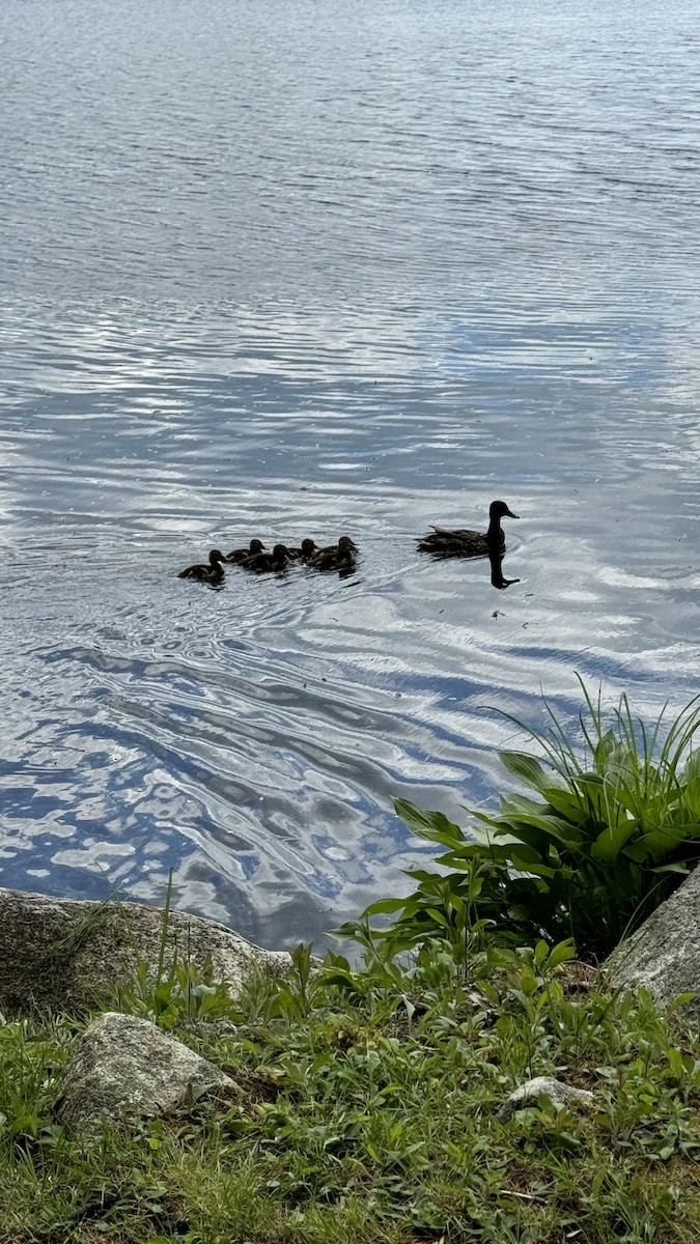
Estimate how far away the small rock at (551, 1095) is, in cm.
360.5
